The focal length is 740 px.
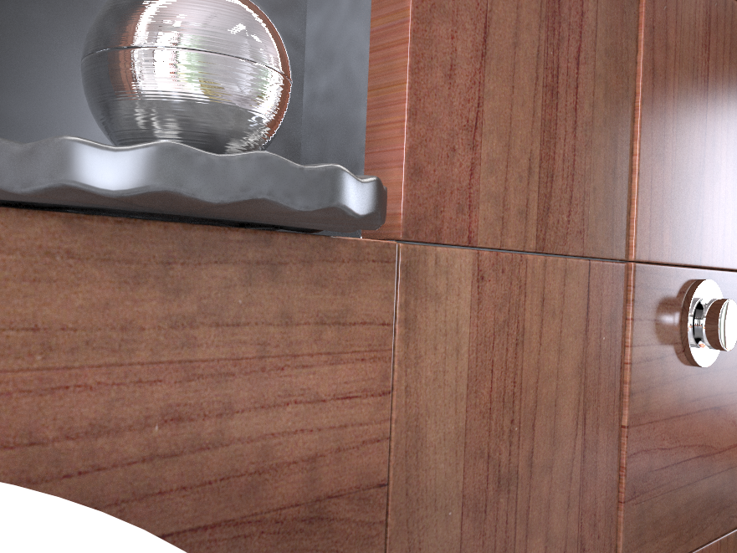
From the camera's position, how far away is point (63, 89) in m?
0.46

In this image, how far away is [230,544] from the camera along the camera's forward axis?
16.4 inches

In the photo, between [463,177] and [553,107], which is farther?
[553,107]

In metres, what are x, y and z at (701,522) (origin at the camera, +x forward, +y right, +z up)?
(0.84, 0.38, -0.28)

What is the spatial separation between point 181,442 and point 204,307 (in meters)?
0.07

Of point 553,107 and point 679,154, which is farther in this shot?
point 679,154

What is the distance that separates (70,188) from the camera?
0.29 meters

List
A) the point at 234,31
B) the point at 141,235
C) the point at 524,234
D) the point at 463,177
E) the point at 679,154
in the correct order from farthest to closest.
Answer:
the point at 679,154
the point at 524,234
the point at 463,177
the point at 141,235
the point at 234,31

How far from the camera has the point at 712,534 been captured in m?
0.86

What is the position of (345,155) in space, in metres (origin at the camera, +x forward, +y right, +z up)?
(0.55, -0.02, 0.09)

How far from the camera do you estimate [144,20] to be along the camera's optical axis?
13.0 inches

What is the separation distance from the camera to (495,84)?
0.57m

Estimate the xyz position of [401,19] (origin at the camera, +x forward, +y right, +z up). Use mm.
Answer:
(507, 23, 176)

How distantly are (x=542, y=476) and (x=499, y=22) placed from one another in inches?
14.6

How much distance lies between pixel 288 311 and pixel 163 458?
108 mm

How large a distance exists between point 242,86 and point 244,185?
0.07m

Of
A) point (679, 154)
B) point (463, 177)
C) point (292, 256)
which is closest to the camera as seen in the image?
point (292, 256)

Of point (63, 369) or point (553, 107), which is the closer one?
point (63, 369)

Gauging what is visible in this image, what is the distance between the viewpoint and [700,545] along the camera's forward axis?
839mm

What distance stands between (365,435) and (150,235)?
20 centimetres

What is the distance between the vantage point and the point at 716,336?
781mm

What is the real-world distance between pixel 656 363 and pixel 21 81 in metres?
0.62

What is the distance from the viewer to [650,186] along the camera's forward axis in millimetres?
731
